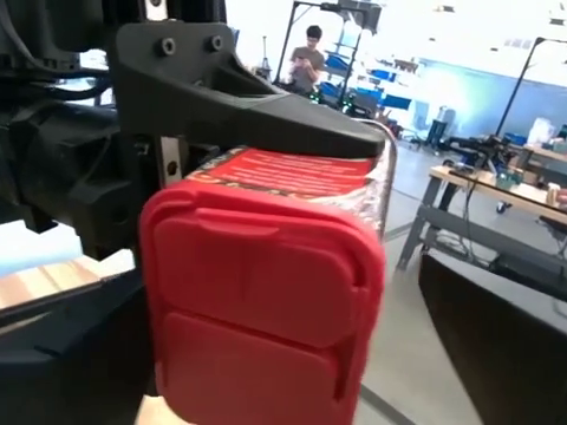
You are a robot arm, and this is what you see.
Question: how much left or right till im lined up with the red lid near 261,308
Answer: left by 1.2 centimeters

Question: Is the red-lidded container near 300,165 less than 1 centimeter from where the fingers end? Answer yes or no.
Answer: no

